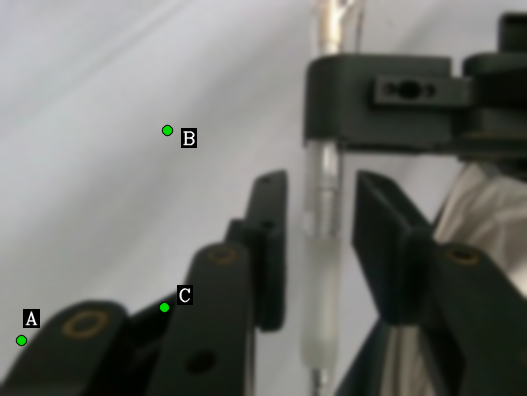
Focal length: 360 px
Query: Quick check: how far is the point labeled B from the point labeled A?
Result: around 4.2 inches
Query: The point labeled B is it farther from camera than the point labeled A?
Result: yes
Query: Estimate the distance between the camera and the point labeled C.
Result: around 2.7 inches
